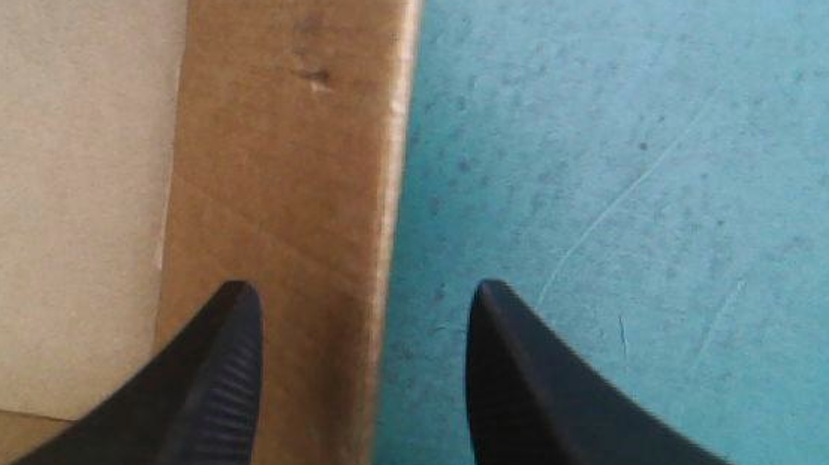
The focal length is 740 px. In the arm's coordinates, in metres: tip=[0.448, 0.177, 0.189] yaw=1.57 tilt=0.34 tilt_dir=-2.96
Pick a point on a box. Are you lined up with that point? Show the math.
Box: pixel (35, 138)
Going straight down, the gripper lands at: (359, 334)
Error right in the image: about -0.103 m
Error up in the image: about 0.028 m
Image right, in the arm's axes = (cos(yaw), sin(yaw)) = (cos(1.57), sin(1.57)) = (0.001, 1.000)
Image up, in the arm's axes = (-sin(yaw), cos(yaw)) = (-1.000, 0.001)
Move = error right * image right + error up * image up = -0.103 * (0.001, 1.000) + 0.028 * (-1.000, 0.001) = (-0.028, -0.103) m
New position = tip + move = (0.448, 0.177) + (-0.028, -0.103) = (0.420, 0.074) m
Distance to move = sqrt((-0.028)^2 + (-0.103)^2) = 0.107 m
Lined up (within 0.02 m)? 0.107 >= 0.02, so no
